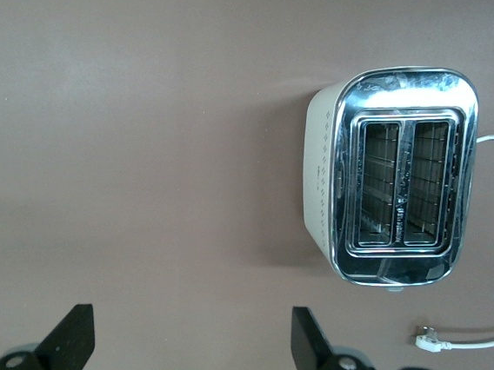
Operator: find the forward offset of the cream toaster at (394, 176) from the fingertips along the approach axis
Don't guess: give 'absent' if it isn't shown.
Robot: 227 mm.
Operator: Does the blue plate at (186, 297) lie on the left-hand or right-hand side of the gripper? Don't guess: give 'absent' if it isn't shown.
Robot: absent
